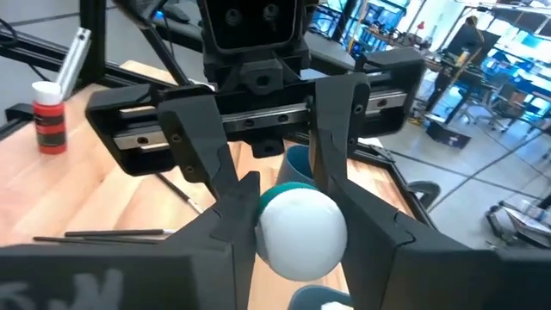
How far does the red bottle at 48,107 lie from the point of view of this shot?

I'd estimate 36.2cm.

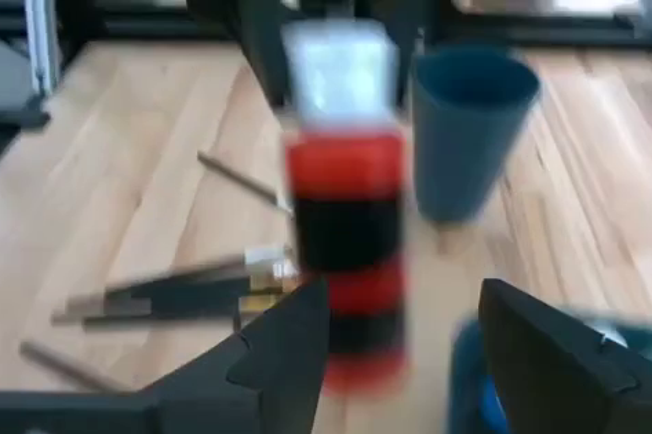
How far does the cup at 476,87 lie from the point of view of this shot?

I'd estimate 33.7cm.

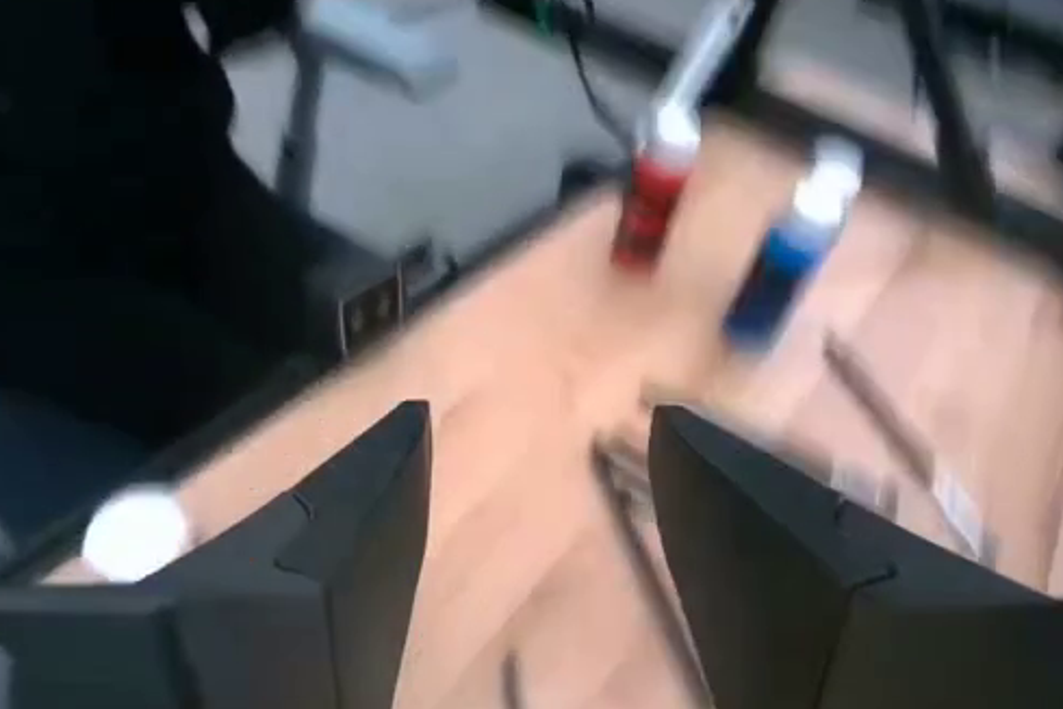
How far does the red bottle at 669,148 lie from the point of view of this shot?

I'd estimate 39.9cm.

